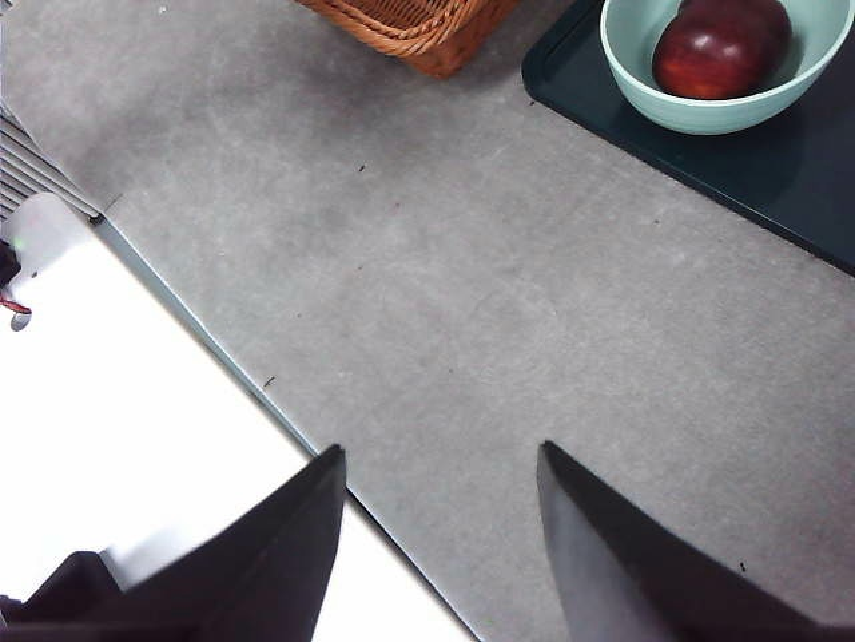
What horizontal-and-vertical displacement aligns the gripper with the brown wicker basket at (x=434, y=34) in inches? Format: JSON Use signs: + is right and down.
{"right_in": -0.1, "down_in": -3.9}

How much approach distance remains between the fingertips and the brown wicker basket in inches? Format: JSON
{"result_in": 11.6}

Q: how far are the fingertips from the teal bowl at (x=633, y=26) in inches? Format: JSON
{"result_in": 12.6}

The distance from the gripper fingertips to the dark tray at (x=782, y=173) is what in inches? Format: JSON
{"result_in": 11.7}

